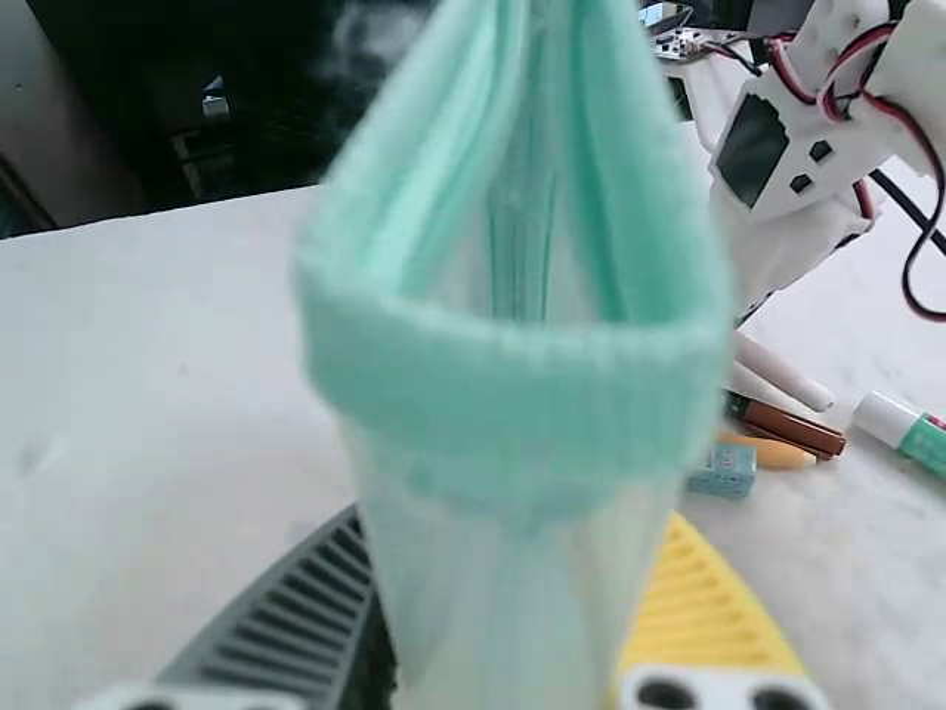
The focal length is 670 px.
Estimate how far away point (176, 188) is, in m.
1.542
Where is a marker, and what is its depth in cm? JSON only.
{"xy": [773, 454], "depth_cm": 28.3}
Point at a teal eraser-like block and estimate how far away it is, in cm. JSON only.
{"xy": [727, 474], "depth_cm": 26.9}
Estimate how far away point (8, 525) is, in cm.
28.1
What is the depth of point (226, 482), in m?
0.293
